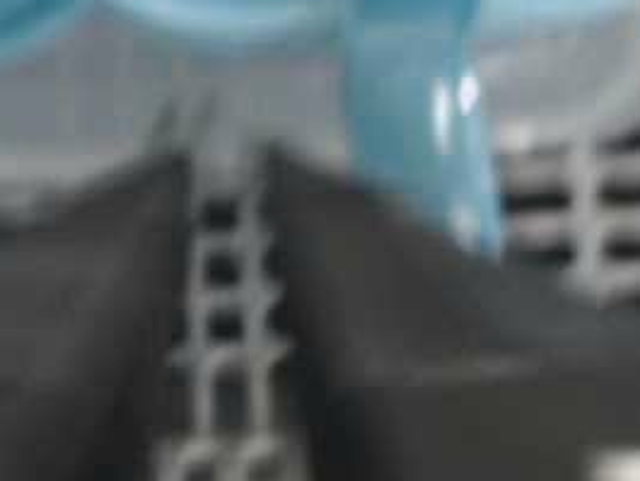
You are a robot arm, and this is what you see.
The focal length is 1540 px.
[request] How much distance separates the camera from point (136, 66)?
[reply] 32.3 centimeters
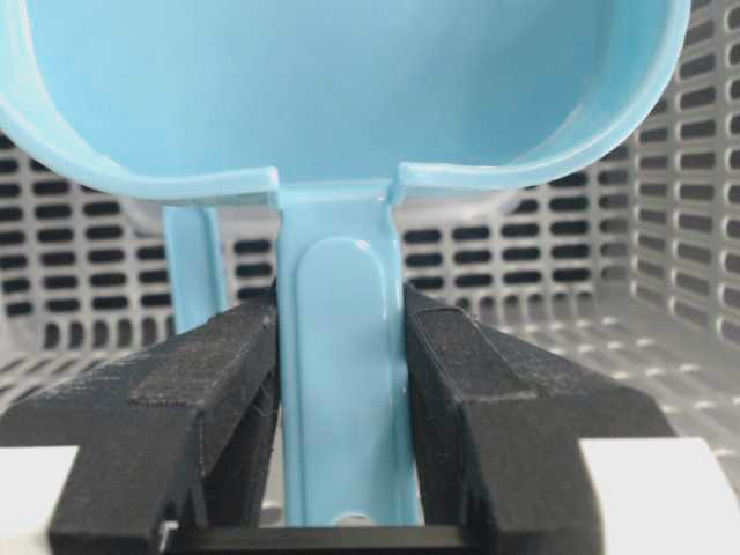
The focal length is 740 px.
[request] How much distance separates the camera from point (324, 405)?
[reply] 13.6 centimeters
